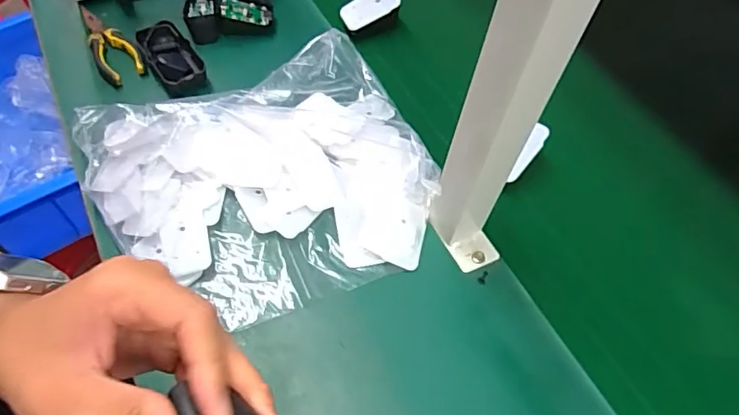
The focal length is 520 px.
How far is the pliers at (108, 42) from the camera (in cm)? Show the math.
Opposite edges: (82, 8), (122, 87)
Physical size across the line of sight ≈ 11.1 cm
Size in the image = √((122 − 82)² + (87 − 8)²) = 89 px
Distance from the camera = focal length × physical size ÷ size in the image = 520 × 11.1 ÷ 89 = 64.9 cm
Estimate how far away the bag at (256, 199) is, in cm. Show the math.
Opposite edges: (111, 236), (417, 138)
Physical size across the line of sight ≈ 32.0 cm
Size in the image = √((417 − 111)² + (236 − 138)²) = 321 px
Distance from the camera = focal length × physical size ÷ size in the image = 520 × 32.0 ÷ 321 = 51.8 cm
